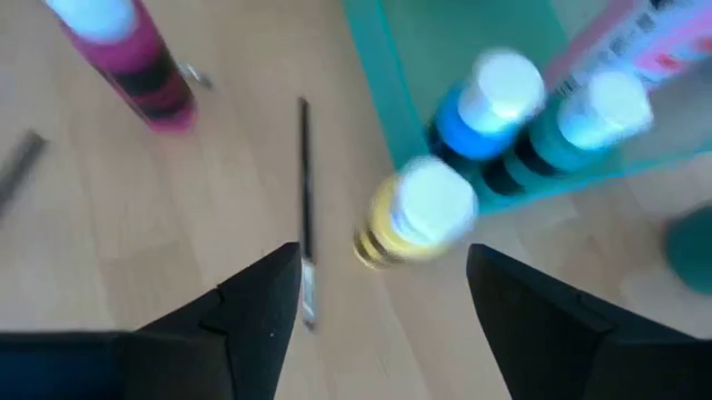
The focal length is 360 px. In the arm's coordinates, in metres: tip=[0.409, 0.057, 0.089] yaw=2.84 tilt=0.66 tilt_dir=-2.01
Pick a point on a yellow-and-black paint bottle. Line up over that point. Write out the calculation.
Yellow-and-black paint bottle: pixel (419, 220)
Where the gripper would land: (353, 280)
Gap right in the picture ≈ 0.012 m
Gap up in the picture ≈ 0.013 m
Picture right, in the arm's axes = (cos(yaw), sin(yaw)) = (cos(2.84), sin(2.84)) = (-0.955, 0.297)
Picture up, in the arm's axes = (-sin(yaw), cos(yaw)) = (-0.297, -0.955)
Move = gap right · picture right + gap up · picture up = 0.012 · (-0.955, 0.297) + 0.013 · (-0.297, -0.955) = (-0.015, -0.009) m
Target = tip + move = (0.409, 0.057) + (-0.015, -0.009) = (0.394, 0.048) m
Distance to move = √((-0.015)² + (-0.009)²) = 0.017 m
Lined up before the move (within 0.02 m)? 0.017 < 0.02, so yes
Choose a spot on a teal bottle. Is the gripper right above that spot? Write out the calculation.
Teal bottle: pixel (579, 126)
Where the gripper would land: (353, 280)
Gap right in the picture ≈ 0.085 m
Gap up in the picture ≈ 0.058 m
Picture right, in the arm's axes = (cos(yaw), sin(yaw)) = (cos(2.84), sin(2.84)) = (-0.955, 0.297)
Picture up, in the arm's axes = (-sin(yaw), cos(yaw)) = (-0.297, -0.955)
Move = gap right · picture right + gap up · picture up = 0.085 · (-0.955, 0.297) + 0.058 · (-0.297, -0.955) = (-0.098, -0.030) m
Target = tip + move = (0.409, 0.057) + (-0.098, -0.030) = (0.311, 0.027) m
Distance to move = √((-0.098)² + (-0.030)²) = 0.102 m
Lined up (within 0.02 m)? 0.102 ≥ 0.02, so no
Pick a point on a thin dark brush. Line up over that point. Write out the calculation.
Thin dark brush: pixel (305, 195)
Where the gripper would land: (353, 280)
Gap right in the picture ≈ -0.030 m
Gap up in the picture ≈ 0.049 m
Picture right, in the arm's axes = (cos(yaw), sin(yaw)) = (cos(2.84), sin(2.84)) = (-0.955, 0.297)
Picture up, in the arm's axes = (-sin(yaw), cos(yaw)) = (-0.297, -0.955)
Move = gap right · picture right + gap up · picture up = -0.030 · (-0.955, 0.297) + 0.049 · (-0.297, -0.955) = (0.014, -0.056) m
Target = tip + move = (0.409, 0.057) + (0.014, -0.056) = (0.423, 0.001) m
Distance to move = √(0.014² + (-0.056)²) = 0.058 m
Lined up before the move (within 0.02 m)? 0.058 ≥ 0.02, so no
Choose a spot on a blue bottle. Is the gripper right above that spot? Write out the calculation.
Blue bottle: pixel (480, 106)
Where the gripper would land: (353, 280)
Gap right in the picture ≈ 0.039 m
Gap up in the picture ≈ 0.060 m
Picture right, in the arm's axes = (cos(yaw), sin(yaw)) = (cos(2.84), sin(2.84)) = (-0.955, 0.297)
Picture up, in the arm's axes = (-sin(yaw), cos(yaw)) = (-0.297, -0.955)
Move = gap right · picture right + gap up · picture up = 0.039 · (-0.955, 0.297) + 0.060 · (-0.297, -0.955) = (-0.055, -0.046) m
Target = tip + move = (0.409, 0.057) + (-0.055, -0.046) = (0.354, 0.011) m
Distance to move = √((-0.055)² + (-0.046)²) = 0.072 m
Lined up (within 0.02 m)? 0.072 ≥ 0.02, so no
